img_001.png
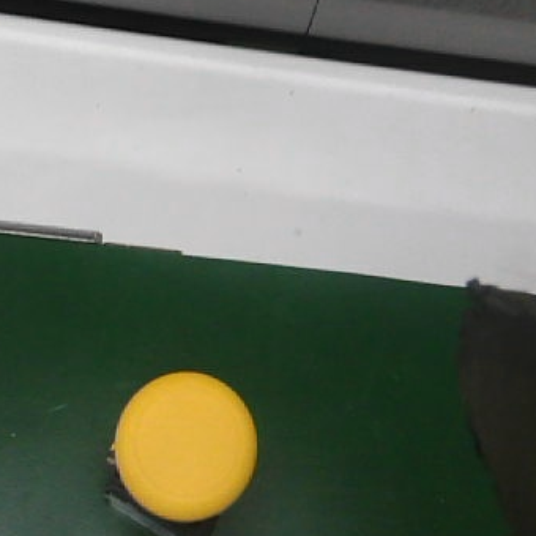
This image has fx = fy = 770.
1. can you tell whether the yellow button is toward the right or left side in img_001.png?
Left.
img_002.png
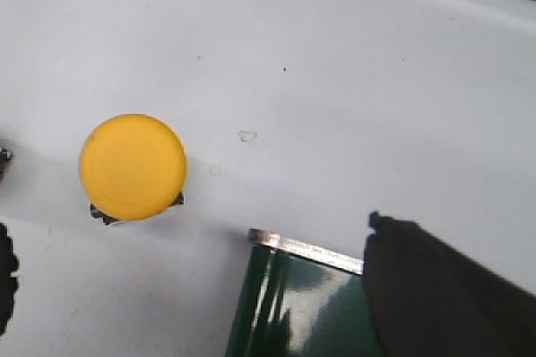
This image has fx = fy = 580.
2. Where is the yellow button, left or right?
Left.
